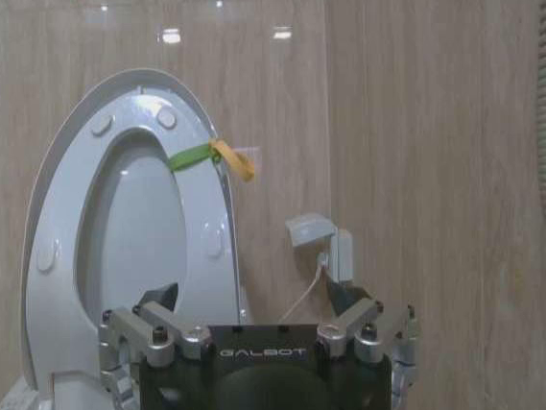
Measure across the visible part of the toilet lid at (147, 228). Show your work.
Real size ~ 37.9 cm
Endpoints: (25, 239), (232, 222)
Size in pixels = sqrt((232 - 25)**2 + (239 - 222)**2) = 208 px
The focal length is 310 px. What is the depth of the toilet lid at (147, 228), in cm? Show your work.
Distance = focal length * real size / size in pixels = 310 * 37.9 / 208 = 56.5 cm
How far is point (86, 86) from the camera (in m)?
0.882
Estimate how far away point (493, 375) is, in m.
0.376
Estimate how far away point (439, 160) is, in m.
0.458
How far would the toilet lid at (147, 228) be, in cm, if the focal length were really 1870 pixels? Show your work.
Distance = focal length * real size / size in pixels = 1870 * 37.9 / 208 = 340.7 cm
